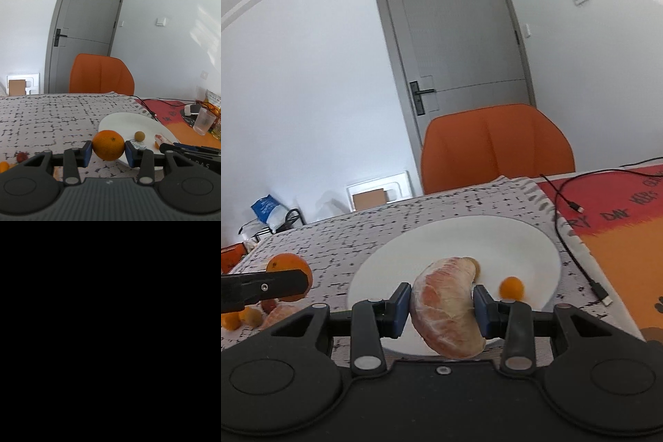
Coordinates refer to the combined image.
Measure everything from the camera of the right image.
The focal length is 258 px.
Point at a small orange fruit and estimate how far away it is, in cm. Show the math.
Pixel: (512, 288)
Edges: (498, 289), (525, 289)
Apparent size = 525 - 498 = 27 px
Actual size ≈ 2.4 cm
Depth = focal length × actual size / apparent size = 258 × 2.4 / 27 = 22.9 cm
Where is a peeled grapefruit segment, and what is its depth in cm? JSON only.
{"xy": [447, 310], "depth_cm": 11.1}
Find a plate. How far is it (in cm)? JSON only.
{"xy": [457, 238], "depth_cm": 31.6}
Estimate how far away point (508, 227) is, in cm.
29.1
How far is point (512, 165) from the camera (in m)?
0.78
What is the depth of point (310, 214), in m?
1.88
